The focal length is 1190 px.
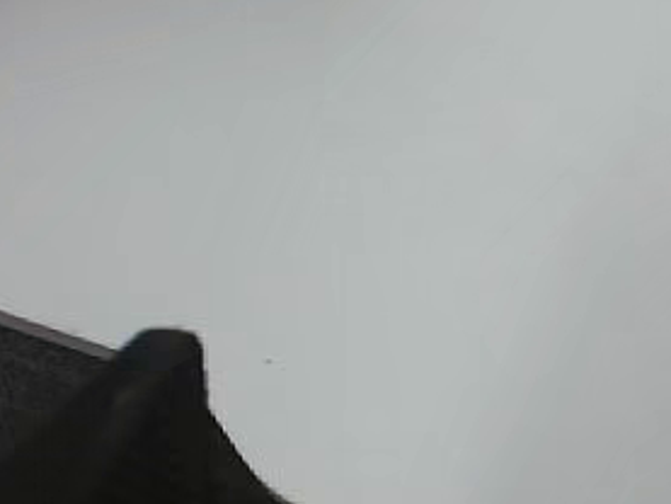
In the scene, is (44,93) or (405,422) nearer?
(405,422)

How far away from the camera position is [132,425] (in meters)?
0.100

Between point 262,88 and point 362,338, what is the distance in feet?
0.304

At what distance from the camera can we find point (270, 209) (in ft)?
1.199

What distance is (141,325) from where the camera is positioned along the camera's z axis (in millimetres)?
355

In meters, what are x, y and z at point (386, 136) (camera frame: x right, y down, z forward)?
(0.016, -0.036, 0.371)

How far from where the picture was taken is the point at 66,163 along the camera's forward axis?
0.382 meters

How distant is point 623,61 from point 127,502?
0.303 m

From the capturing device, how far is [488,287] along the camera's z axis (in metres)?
0.345

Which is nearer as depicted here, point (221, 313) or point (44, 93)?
point (221, 313)

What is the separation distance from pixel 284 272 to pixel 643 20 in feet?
0.467

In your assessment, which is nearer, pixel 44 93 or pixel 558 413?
pixel 558 413

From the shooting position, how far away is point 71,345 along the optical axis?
1.187 feet

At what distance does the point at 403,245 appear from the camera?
1.162 feet

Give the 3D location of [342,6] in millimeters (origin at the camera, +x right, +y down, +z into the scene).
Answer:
(2, -82, 395)

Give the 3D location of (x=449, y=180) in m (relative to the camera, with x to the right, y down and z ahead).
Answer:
(0.035, -0.022, 0.361)

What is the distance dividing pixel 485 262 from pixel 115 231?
0.112 metres

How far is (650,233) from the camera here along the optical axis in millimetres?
344

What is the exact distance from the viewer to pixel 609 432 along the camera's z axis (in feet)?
1.056

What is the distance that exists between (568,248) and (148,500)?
0.844ft

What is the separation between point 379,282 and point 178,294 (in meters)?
0.059
